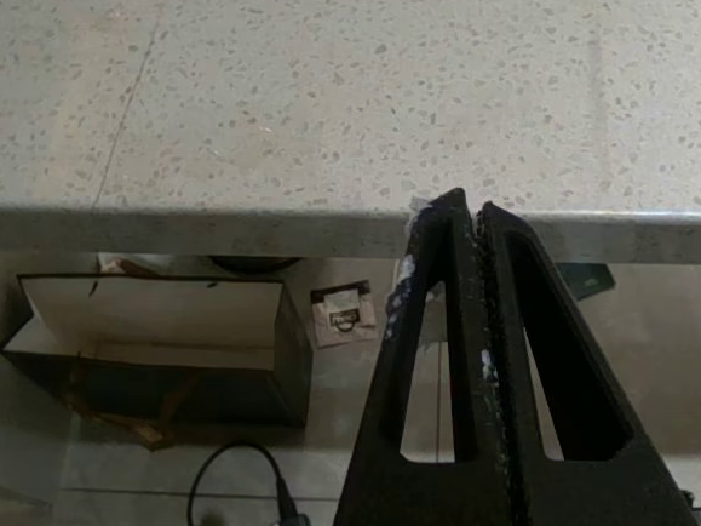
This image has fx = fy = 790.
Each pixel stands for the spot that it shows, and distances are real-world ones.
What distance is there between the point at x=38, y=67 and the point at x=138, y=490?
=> 893 millimeters
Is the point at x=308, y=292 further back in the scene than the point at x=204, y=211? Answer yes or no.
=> yes
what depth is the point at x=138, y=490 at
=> 1123 millimeters
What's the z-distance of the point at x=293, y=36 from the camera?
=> 333 millimeters
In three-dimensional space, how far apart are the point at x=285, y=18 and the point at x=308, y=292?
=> 828 millimeters
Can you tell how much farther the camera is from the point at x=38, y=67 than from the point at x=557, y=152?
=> 47 millimeters
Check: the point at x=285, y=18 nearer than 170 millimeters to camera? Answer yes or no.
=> no
